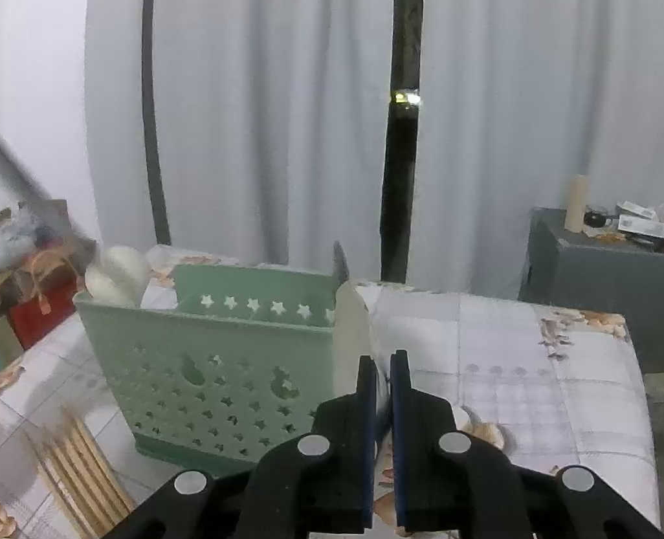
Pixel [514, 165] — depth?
109.6 cm
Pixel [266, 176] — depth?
129.9 cm
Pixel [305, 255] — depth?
131.5 cm
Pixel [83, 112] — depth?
101.8 cm
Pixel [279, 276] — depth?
25.3 cm
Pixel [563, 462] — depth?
24.5 cm
